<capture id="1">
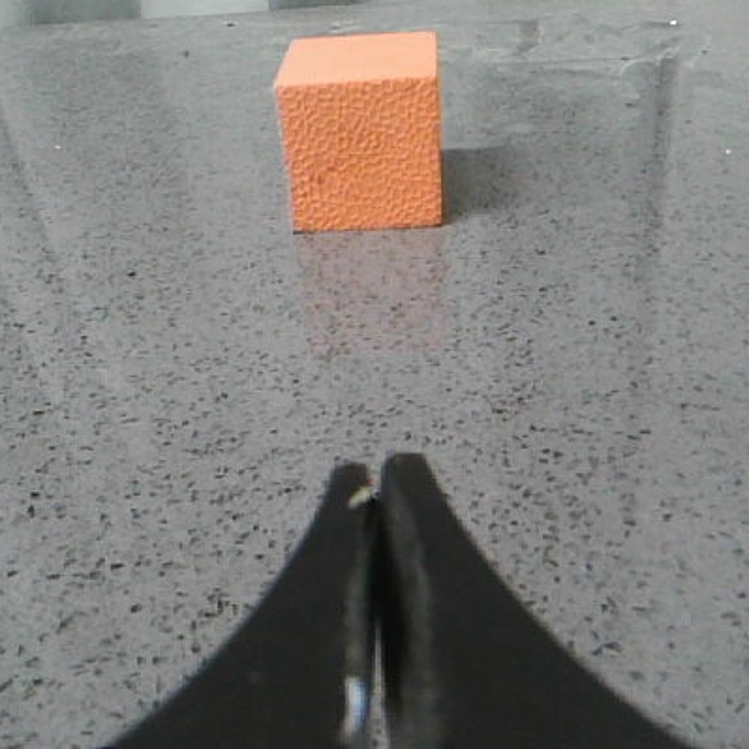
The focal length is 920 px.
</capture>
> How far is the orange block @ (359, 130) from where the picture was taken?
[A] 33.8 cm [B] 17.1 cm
A
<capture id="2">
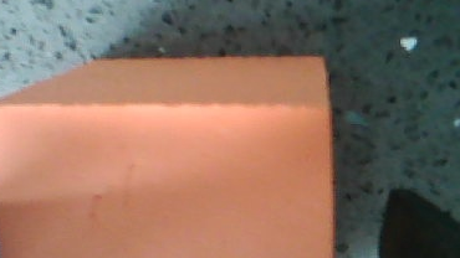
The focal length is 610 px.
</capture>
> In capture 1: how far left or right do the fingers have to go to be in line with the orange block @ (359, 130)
1.0 cm to the left
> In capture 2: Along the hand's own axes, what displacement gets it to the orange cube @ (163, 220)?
0.5 cm to the left, 1.2 cm up, 1.1 cm back
